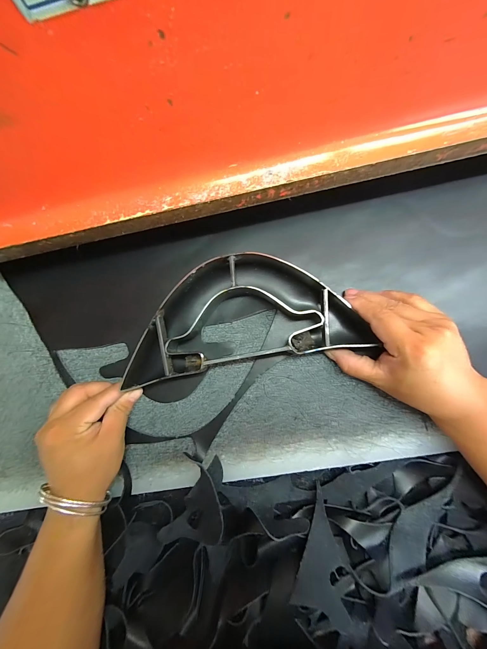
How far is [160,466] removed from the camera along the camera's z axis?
0.899ft

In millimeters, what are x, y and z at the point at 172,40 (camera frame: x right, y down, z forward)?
(-40, -158, 139)

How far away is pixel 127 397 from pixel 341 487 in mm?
253

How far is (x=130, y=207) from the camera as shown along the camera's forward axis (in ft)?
0.802

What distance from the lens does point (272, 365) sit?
27.8cm

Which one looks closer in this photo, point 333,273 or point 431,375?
point 431,375

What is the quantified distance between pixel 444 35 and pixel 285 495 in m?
0.410

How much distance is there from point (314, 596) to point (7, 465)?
35.1 cm

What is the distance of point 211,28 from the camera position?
0.137m

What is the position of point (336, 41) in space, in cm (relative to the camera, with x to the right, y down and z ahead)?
(5.6, -17.1, 15.1)

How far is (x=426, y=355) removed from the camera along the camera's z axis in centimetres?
19.9

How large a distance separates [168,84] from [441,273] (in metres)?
0.305

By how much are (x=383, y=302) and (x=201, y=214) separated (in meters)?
0.202

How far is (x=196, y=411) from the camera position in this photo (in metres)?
0.279

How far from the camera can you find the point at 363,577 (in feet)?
0.827

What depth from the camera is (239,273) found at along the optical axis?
0.284 m

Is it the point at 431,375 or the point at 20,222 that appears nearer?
the point at 431,375

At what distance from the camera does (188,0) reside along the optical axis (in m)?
0.126

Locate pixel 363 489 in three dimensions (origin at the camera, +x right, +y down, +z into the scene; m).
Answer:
(0.127, 0.176, 0.267)

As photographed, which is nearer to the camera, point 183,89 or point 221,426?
point 183,89

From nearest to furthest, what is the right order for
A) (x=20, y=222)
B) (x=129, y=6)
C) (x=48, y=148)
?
(x=129, y=6)
(x=48, y=148)
(x=20, y=222)

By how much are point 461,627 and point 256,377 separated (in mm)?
289

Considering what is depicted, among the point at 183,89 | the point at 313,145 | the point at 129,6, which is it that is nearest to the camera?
the point at 129,6
